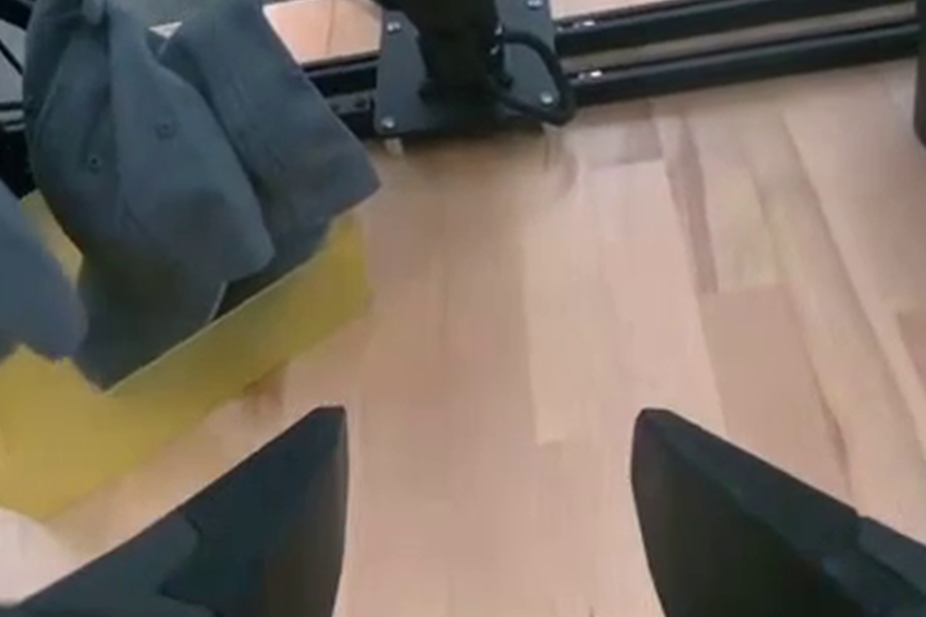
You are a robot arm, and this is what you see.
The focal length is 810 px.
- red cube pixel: Not in view.
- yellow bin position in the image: 123,388
